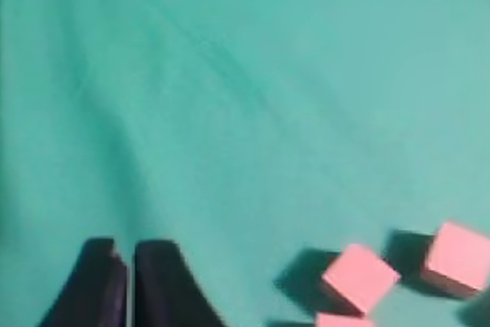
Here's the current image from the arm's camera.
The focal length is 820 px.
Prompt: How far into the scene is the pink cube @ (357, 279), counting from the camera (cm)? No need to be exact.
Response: Depth: 46 cm.

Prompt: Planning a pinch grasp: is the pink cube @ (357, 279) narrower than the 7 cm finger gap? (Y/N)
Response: Y

